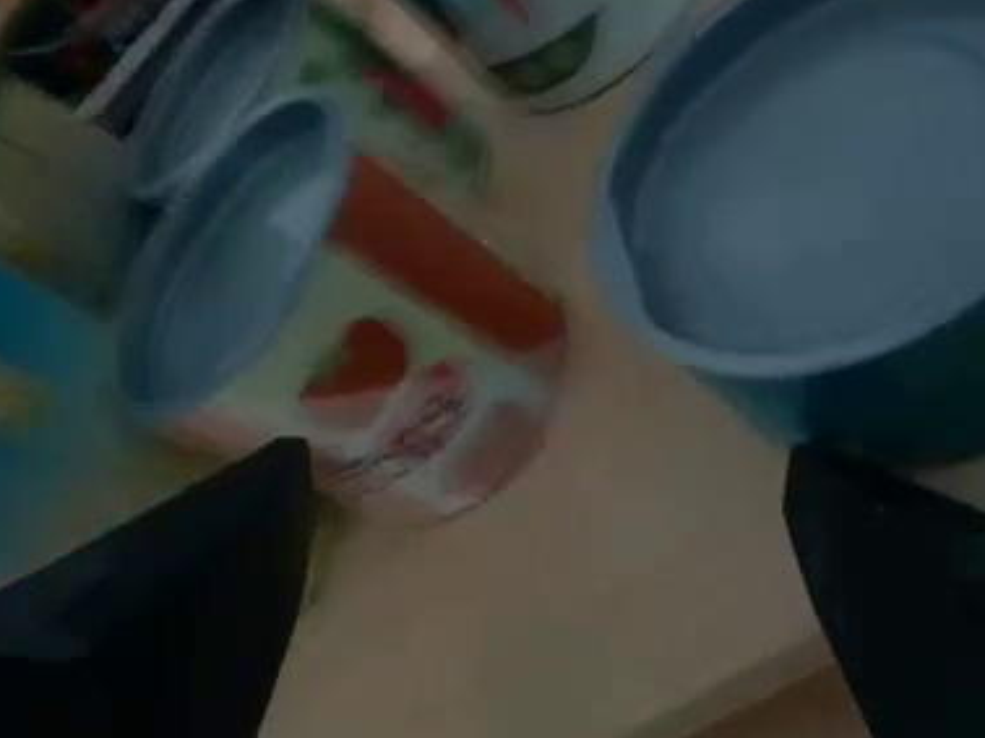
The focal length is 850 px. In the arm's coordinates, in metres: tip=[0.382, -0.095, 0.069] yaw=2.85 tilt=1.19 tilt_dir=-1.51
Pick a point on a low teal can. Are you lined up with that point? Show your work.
Low teal can: pixel (884, 230)
Spot straight below the gripper: (688, 565)
Error right in the picture ≈ 0.046 m
Error up in the picture ≈ 0.017 m
Picture right, in the arm's axes = (cos(yaw), sin(yaw)) = (cos(2.85), sin(2.85)) = (-0.958, 0.287)
Picture up, in the arm's axes = (-sin(yaw), cos(yaw)) = (-0.287, -0.958)
Move = error right × picture right + error up × picture up = 0.046 × (-0.958, 0.287) + 0.017 × (-0.287, -0.958) = (-0.049, -0.003) m
New position = tip + move = (0.382, -0.095) + (-0.049, -0.003) = (0.333, -0.098) m
Length of the move = √((-0.049)² + (-0.003)²) = 0.049 m
Lined up (within 0.02 m)? 0.049 ≥ 0.02, so no
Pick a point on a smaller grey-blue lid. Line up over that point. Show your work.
Smaller grey-blue lid: pixel (235, 243)
Spot straight below the gripper: (688, 565)
Error right in the picture ≈ -0.055 m
Error up in the picture ≈ 0.063 m
Picture right, in the arm's axes = (cos(yaw), sin(yaw)) = (cos(2.85), sin(2.85)) = (-0.958, 0.287)
Picture up, in the arm's axes = (-sin(yaw), cos(yaw)) = (-0.287, -0.958)
Move = error right × picture right + error up × picture up = -0.055 × (-0.958, 0.287) + 0.063 × (-0.287, -0.958) = (0.035, -0.076) m
New position = tip + move = (0.382, -0.095) + (0.035, -0.076) = (0.417, -0.171) m
Length of the move = √(0.035² + (-0.076)²) = 0.084 m
Already lined up (within 0.02 m)? 0.084 ≥ 0.02, so no
